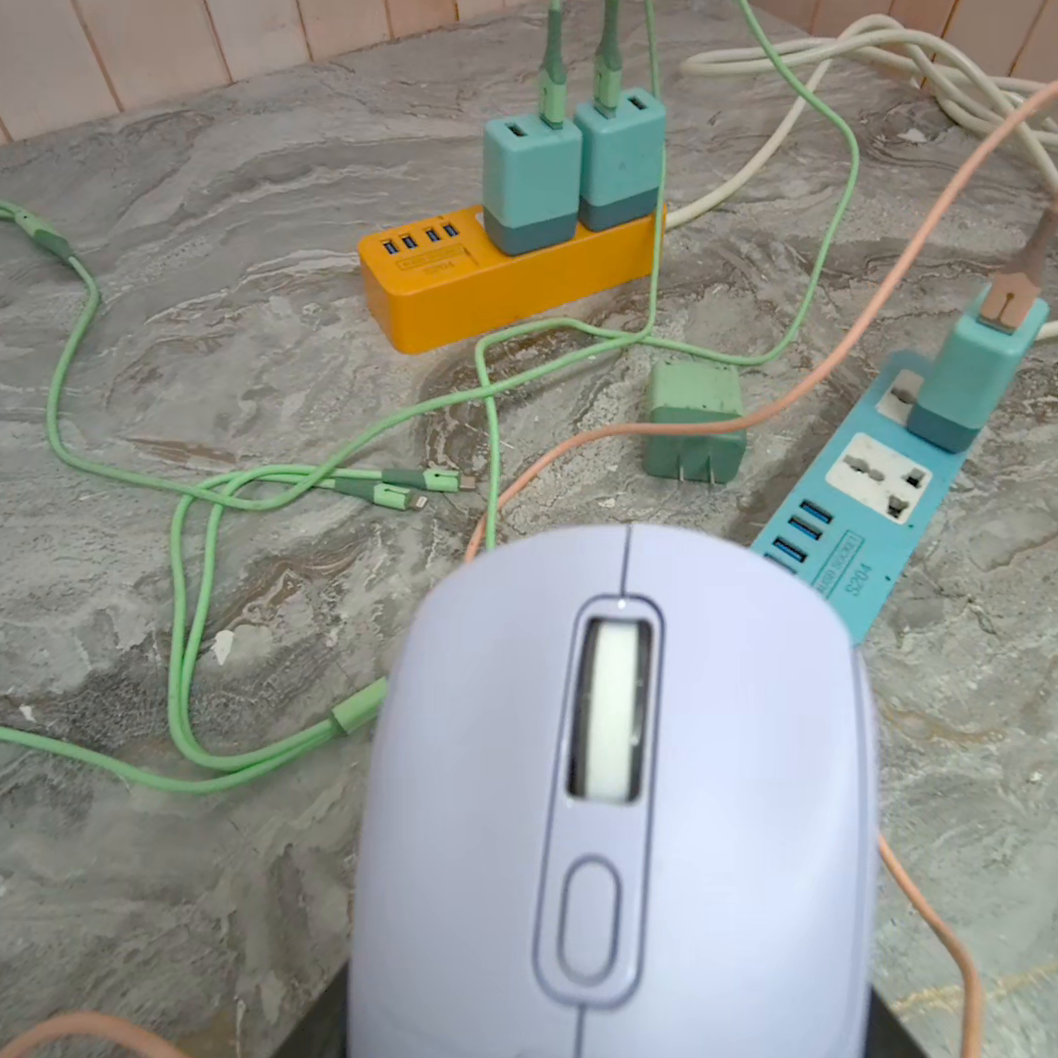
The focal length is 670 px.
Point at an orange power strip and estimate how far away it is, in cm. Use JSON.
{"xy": [445, 287], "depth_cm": 30.3}
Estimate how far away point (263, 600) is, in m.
0.248
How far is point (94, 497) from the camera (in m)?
0.266
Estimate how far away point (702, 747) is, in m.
0.064
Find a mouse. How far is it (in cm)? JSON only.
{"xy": [611, 916], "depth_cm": 5.8}
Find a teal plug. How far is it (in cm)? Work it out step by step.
Location: (982, 353)
Edge pixels: (943, 347), (1008, 384)
Apparent span = √((1008 - 943)² + (384 - 347)²) = 75 px
Actual span ≈ 2.6 cm
Depth = focal length · actual span / apparent span = 670 · 2.6 / 75 = 23.2 cm
